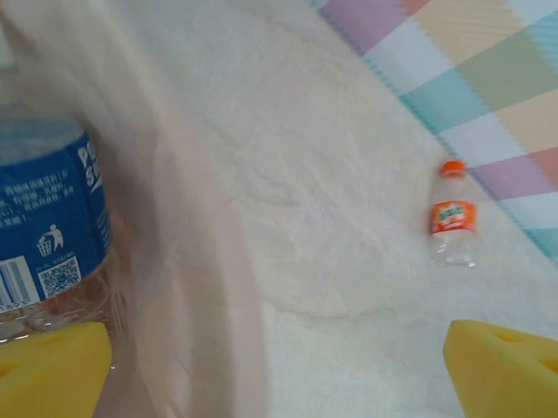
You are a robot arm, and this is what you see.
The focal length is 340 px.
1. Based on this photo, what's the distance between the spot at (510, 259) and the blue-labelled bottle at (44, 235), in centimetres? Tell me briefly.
Roughly 67.2 cm.
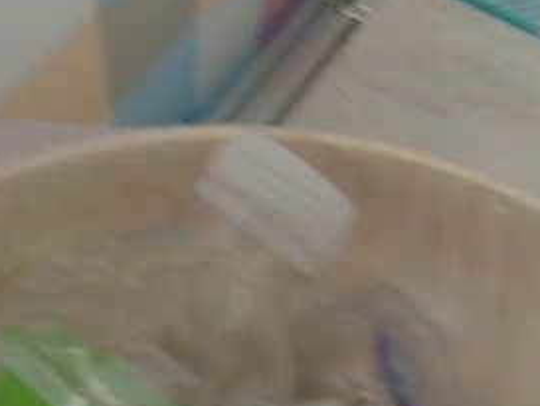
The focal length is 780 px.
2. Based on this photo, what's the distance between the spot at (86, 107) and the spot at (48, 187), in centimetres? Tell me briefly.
Roughly 24.3 cm.
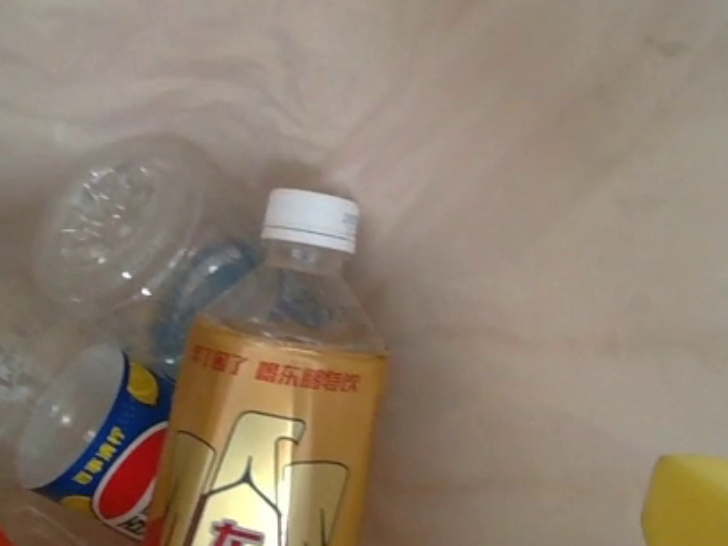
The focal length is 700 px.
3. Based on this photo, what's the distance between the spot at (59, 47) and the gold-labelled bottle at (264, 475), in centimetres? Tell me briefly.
Roughly 12.3 cm.
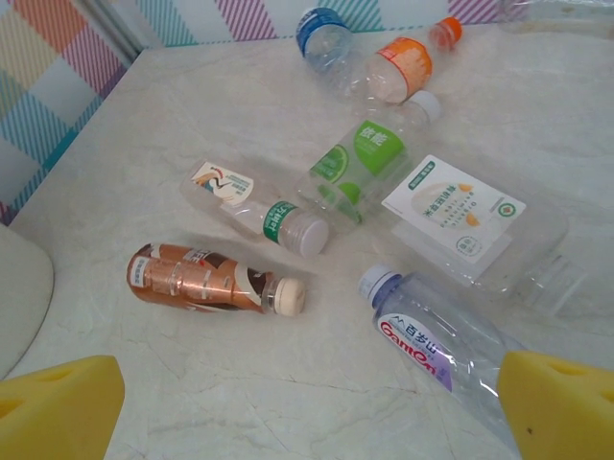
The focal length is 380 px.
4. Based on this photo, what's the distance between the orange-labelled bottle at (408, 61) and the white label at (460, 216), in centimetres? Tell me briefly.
Roughly 19.3 cm.
